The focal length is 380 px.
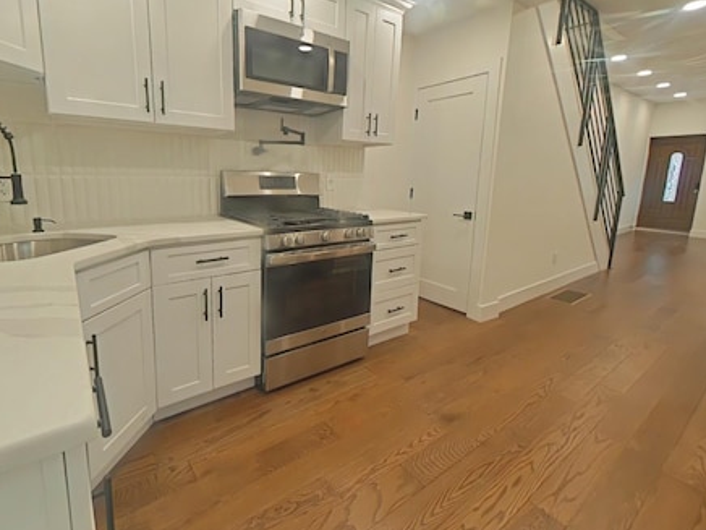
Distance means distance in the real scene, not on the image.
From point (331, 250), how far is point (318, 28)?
1378 millimetres

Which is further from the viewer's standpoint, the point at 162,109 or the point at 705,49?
the point at 705,49

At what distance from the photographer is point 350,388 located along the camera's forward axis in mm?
2293

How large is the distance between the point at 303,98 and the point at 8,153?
4.98 feet

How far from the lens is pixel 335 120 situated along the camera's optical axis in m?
2.52

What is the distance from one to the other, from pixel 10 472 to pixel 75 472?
0.07 metres

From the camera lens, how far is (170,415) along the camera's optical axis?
1896mm

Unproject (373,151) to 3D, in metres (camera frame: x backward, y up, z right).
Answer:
(-3.34, 1.04, 0.14)

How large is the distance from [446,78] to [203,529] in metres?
3.46

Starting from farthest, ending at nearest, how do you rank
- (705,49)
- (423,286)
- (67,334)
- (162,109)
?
(705,49), (423,286), (162,109), (67,334)

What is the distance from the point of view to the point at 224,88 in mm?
1908

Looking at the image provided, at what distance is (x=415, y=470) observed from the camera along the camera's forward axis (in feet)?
5.71

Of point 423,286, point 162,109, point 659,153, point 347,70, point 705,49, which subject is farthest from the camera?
point 659,153

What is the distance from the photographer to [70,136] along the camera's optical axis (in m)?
1.73

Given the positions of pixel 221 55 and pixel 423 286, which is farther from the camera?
pixel 423 286

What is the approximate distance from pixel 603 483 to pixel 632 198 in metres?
8.68

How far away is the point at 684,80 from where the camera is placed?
620cm

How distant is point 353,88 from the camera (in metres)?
2.47

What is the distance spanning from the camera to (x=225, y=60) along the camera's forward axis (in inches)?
74.3

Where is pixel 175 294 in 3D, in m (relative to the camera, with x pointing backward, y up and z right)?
(-1.71, -0.13, -0.85)

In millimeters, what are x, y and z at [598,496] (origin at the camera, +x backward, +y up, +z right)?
(-1723, -892, 939)

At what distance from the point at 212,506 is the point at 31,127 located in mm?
1888

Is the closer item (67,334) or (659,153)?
(67,334)
